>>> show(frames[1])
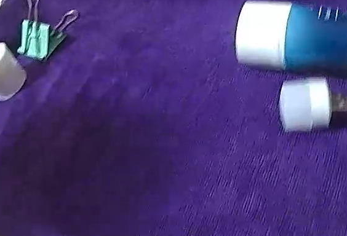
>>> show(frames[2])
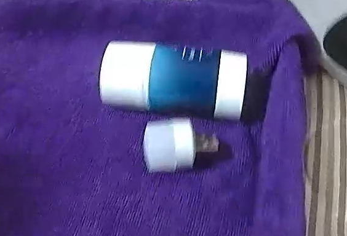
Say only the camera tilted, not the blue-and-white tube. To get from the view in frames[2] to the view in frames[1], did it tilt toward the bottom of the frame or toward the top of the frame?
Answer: toward the bottom of the frame
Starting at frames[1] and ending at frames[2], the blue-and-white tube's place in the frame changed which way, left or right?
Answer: left
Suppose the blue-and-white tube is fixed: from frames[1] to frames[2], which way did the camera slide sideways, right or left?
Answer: right
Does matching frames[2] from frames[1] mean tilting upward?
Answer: yes
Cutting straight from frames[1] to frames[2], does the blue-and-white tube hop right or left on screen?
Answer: left
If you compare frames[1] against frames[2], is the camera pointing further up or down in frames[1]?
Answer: down
